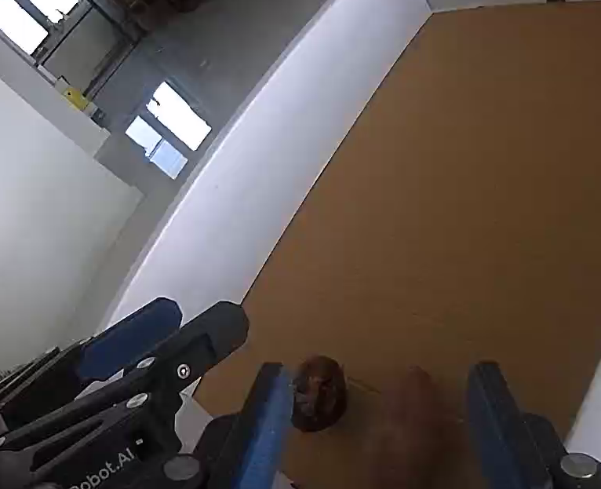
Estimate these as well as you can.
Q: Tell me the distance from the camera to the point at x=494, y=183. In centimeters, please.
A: 27.7
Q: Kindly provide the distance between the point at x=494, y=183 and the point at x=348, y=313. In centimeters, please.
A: 12.1
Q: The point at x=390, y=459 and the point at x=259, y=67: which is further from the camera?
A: point at x=259, y=67
